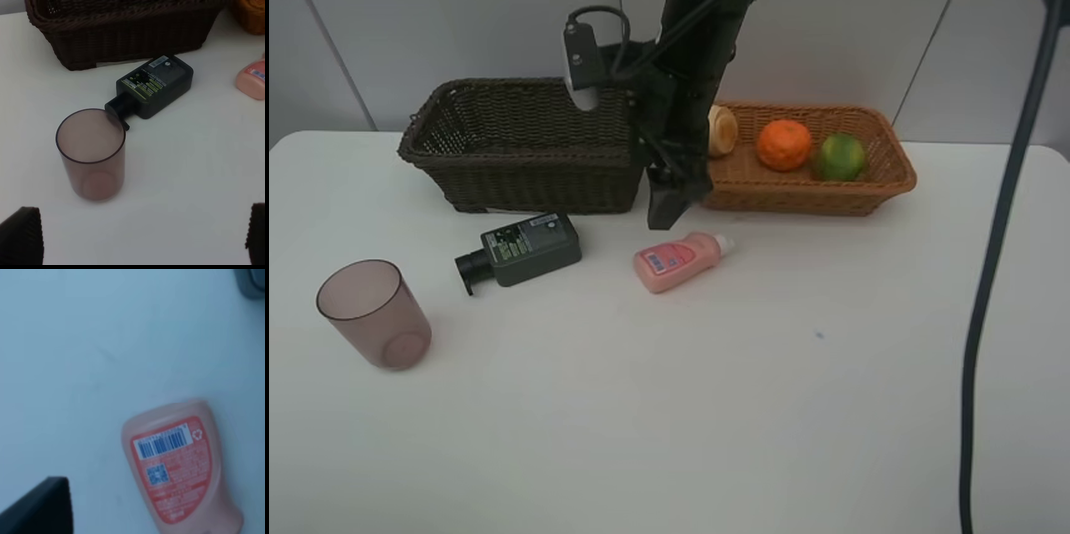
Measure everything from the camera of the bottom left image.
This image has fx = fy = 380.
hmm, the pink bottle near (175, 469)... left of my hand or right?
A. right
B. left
B
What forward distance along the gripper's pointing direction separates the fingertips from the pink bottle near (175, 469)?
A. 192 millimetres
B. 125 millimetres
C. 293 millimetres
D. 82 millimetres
D
